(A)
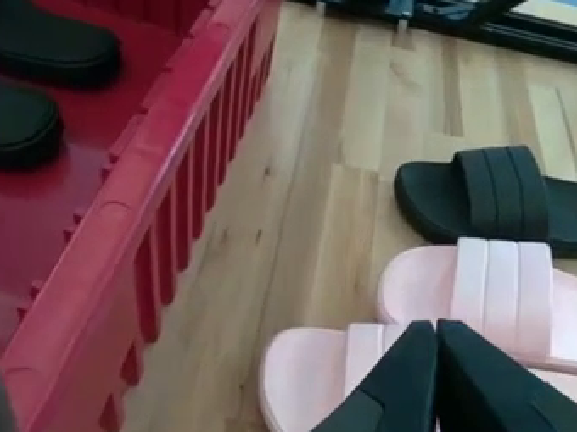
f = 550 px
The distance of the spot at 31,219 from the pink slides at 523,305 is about 36cm.
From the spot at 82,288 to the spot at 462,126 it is 51cm.
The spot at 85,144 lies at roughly 50cm from the camera.
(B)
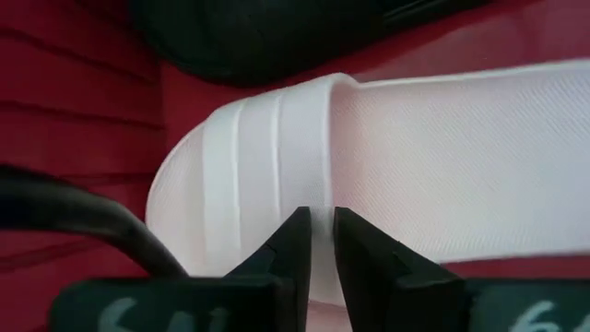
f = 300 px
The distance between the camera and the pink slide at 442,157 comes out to 13cm.
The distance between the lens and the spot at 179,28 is 17cm.
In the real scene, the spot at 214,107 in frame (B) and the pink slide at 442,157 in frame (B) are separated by 14cm, point to point.
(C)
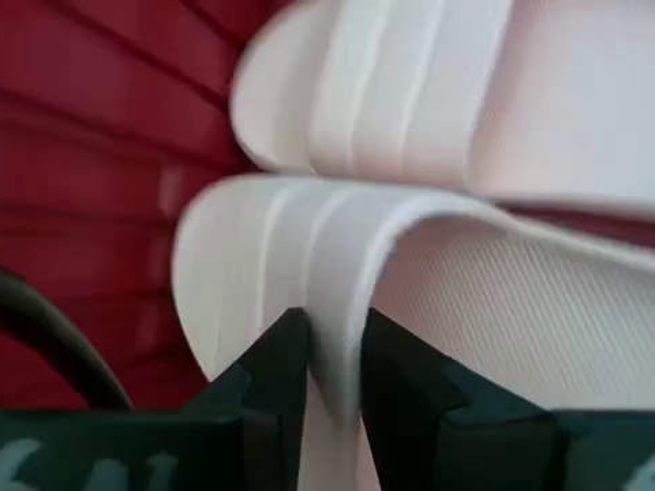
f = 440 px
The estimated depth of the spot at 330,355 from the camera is 9cm.
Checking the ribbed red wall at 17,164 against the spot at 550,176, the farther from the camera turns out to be the spot at 550,176.
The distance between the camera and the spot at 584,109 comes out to 18cm.
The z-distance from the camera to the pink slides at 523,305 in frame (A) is 36cm.
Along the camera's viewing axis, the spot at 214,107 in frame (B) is 19cm out.
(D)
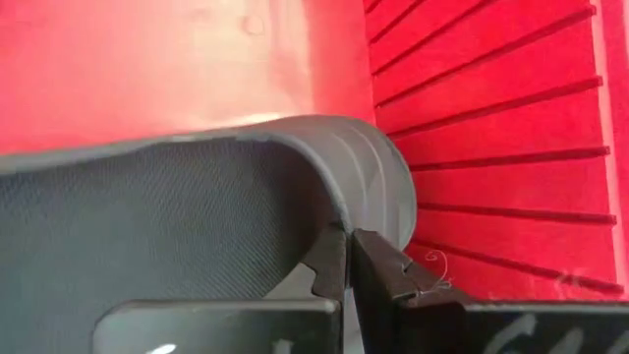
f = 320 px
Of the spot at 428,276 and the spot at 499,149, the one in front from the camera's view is the spot at 428,276.
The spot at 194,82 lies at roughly 27cm from the camera.
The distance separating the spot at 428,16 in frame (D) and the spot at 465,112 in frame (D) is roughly 9cm.
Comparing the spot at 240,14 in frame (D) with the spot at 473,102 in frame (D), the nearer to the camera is the spot at 473,102 in frame (D).
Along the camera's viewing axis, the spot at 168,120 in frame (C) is 18cm out.
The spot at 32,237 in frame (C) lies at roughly 14cm from the camera.
